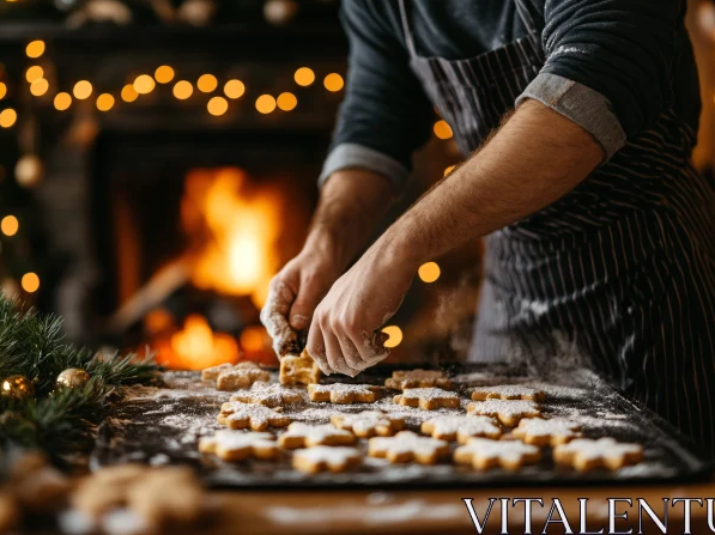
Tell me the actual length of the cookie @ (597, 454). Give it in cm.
6.8 centimetres
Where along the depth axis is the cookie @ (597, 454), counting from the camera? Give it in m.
0.981 metres
